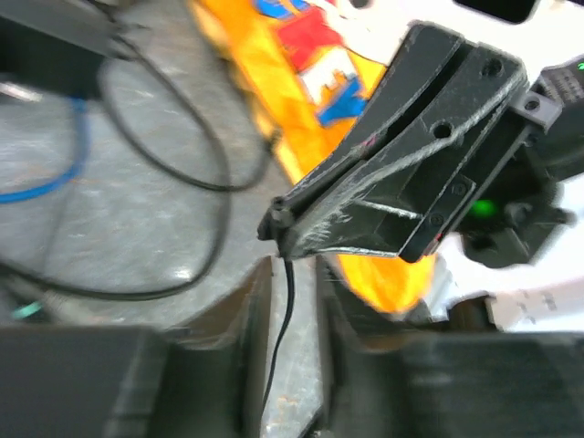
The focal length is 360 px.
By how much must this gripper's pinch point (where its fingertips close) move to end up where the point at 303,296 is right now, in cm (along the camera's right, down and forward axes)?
(0.9, 7.0, 27.2)

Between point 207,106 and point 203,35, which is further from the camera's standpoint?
point 203,35

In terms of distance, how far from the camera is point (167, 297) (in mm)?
299

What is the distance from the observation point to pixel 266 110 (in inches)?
18.22

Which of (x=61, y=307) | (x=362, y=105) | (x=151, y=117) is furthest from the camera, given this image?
(x=362, y=105)

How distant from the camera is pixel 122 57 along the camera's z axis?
352 mm

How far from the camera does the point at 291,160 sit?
479mm

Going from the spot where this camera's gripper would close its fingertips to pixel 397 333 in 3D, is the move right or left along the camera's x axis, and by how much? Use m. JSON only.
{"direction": "right", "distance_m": 0.022}

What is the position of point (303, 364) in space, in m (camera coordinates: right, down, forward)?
(0.007, 0.155, 0.383)

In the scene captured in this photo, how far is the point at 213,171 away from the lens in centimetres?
38.7

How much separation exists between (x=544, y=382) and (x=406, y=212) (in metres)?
0.143

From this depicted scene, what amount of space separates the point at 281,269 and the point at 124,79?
25.3cm

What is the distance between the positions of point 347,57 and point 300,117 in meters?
0.092

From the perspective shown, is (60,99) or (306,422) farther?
(306,422)

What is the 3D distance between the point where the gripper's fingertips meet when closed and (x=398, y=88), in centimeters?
8.8

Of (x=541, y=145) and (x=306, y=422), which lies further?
(x=306, y=422)

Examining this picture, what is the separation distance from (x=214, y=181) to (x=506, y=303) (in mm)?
387

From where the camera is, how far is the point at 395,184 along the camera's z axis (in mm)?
168

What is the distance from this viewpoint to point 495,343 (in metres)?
0.034

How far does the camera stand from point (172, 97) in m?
0.381

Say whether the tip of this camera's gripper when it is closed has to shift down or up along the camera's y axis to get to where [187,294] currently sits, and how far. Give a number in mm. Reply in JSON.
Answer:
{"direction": "down", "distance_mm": 46}

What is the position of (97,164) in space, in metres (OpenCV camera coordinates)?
(-0.166, -0.046, 0.294)

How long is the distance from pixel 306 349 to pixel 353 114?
0.963 ft

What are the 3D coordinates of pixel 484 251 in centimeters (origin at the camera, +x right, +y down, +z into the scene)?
(14.2, 2.3, 26.8)

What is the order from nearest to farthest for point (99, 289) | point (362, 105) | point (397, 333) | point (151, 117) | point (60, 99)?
point (397, 333), point (99, 289), point (60, 99), point (151, 117), point (362, 105)

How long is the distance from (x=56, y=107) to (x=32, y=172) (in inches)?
2.49

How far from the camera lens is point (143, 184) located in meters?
0.320
